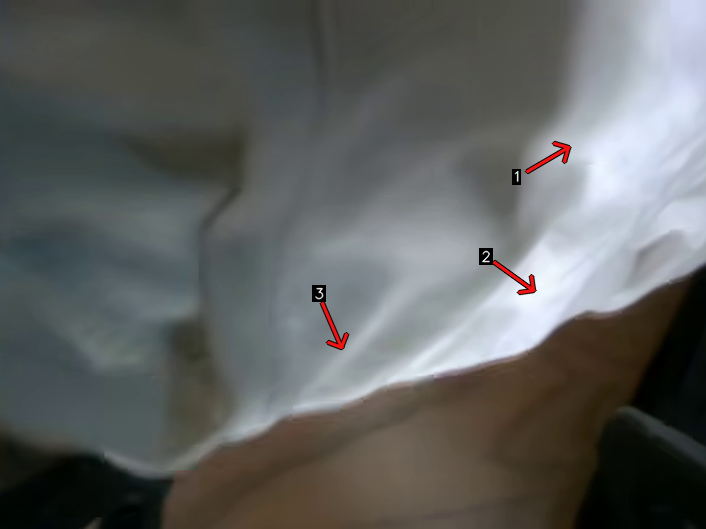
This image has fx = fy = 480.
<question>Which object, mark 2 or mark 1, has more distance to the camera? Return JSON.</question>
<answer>{"result": "mark 2"}</answer>
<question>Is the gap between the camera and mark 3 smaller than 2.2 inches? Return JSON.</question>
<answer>{"result": false}</answer>
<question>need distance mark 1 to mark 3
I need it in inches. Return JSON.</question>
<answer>{"result_in": 3.1}</answer>
